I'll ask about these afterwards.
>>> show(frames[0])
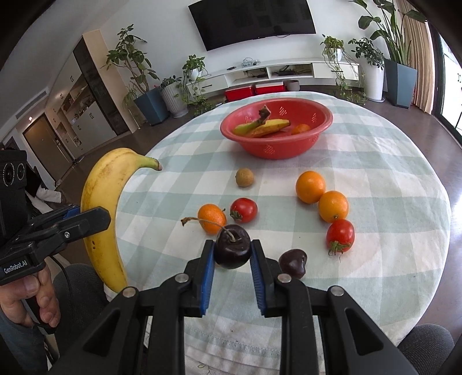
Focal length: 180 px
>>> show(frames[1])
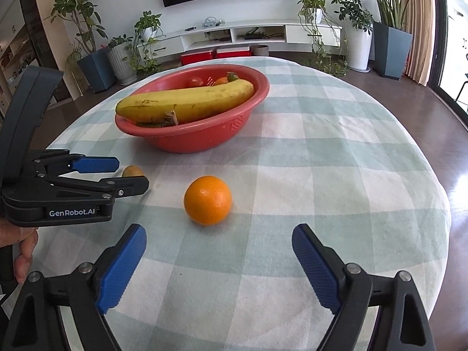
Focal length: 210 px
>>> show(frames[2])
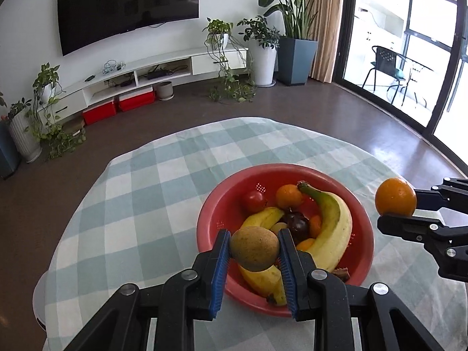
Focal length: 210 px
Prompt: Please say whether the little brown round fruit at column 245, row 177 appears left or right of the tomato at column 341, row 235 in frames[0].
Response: left

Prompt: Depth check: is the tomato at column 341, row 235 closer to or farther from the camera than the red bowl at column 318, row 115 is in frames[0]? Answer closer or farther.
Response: closer

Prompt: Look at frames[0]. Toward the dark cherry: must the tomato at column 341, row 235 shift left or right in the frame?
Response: left

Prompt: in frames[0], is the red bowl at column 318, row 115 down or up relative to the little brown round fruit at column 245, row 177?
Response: up

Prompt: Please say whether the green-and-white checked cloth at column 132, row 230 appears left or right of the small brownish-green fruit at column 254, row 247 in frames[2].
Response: left

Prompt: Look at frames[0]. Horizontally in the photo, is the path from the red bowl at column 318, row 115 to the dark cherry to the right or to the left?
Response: left

